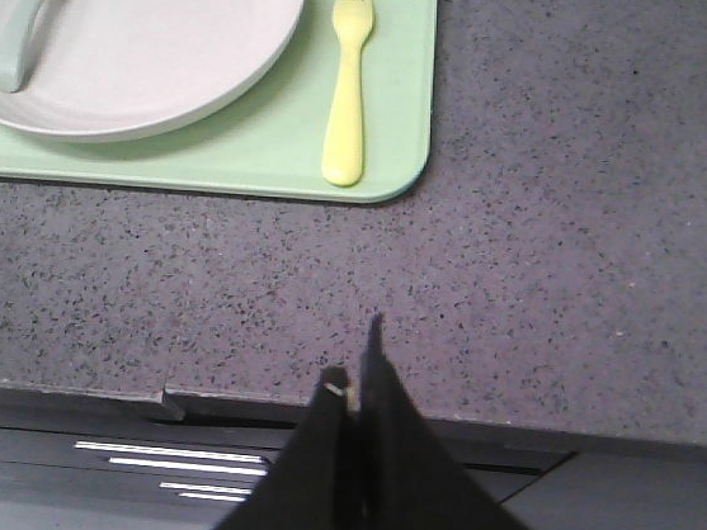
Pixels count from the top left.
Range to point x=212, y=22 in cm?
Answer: Around 39.6 cm.
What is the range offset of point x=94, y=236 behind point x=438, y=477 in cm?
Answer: Around 25.5 cm.
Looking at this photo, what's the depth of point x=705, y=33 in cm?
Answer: Around 38.5 cm.
